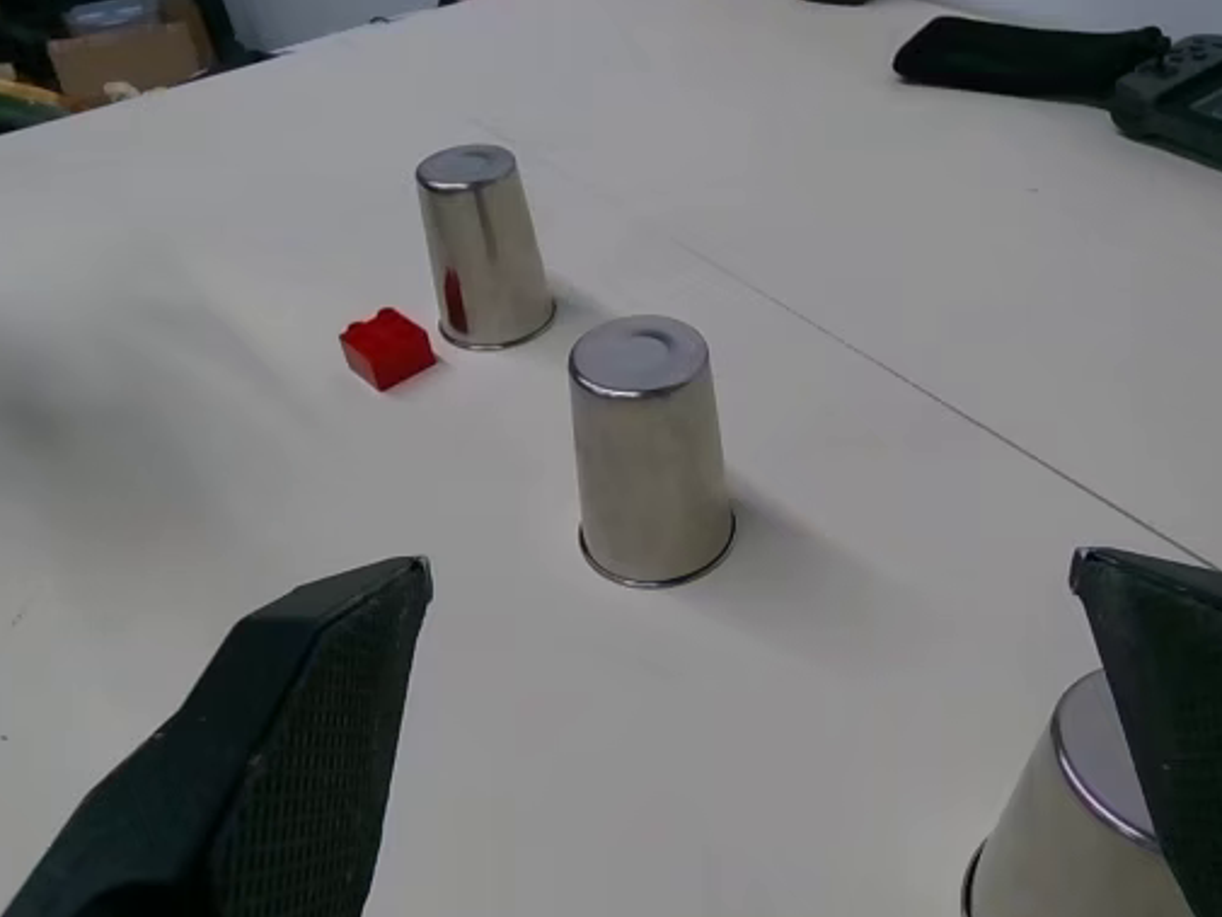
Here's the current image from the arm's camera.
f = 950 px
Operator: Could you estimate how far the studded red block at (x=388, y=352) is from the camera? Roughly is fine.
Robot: The depth is 40 centimetres.
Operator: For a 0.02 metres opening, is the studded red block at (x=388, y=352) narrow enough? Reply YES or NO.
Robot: NO.
